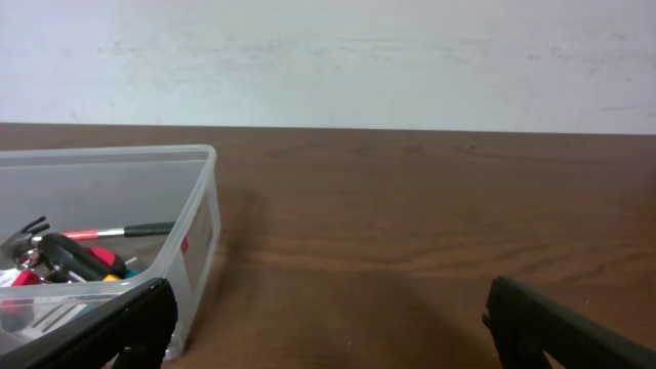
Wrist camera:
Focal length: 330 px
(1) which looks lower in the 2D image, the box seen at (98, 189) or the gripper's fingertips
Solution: the gripper's fingertips
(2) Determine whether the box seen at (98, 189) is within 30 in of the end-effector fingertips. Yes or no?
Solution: yes
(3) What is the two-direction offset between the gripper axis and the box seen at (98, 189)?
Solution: left: 9.4 in; down: 3.1 in
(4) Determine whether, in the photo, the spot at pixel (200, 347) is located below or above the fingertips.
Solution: below
